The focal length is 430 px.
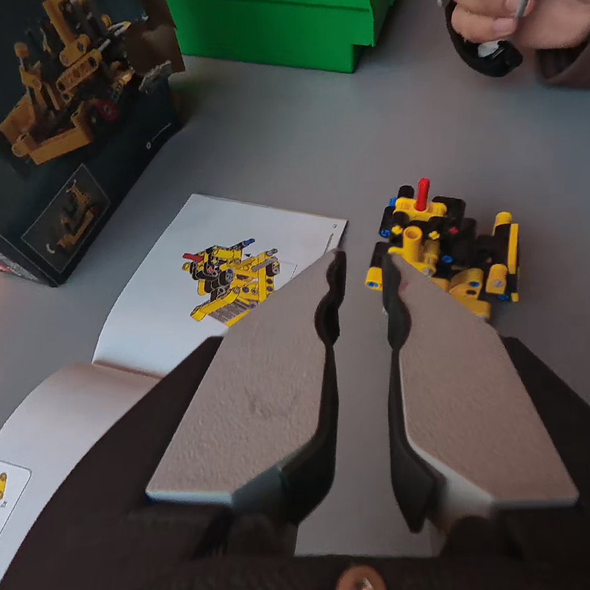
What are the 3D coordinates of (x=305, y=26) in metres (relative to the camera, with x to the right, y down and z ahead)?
(0.011, -0.191, 0.308)

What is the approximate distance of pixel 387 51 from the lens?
0.342 m

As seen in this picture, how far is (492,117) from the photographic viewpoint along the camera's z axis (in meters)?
0.284

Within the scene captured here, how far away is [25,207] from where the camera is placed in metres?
0.231

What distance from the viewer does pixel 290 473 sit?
6.9 centimetres

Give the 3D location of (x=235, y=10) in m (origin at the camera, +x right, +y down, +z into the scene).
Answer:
(-0.038, -0.203, 0.318)

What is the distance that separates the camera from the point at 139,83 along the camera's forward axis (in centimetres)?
27.6

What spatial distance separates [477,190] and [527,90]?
112 millimetres

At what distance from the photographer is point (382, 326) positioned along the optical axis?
0.710 feet

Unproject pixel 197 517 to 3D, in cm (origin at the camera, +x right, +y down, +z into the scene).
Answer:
(-1.3, 3.2, 6.5)

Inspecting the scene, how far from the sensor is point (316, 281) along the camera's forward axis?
11.5 cm

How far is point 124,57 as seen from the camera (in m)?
0.260

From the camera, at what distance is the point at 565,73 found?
271 mm
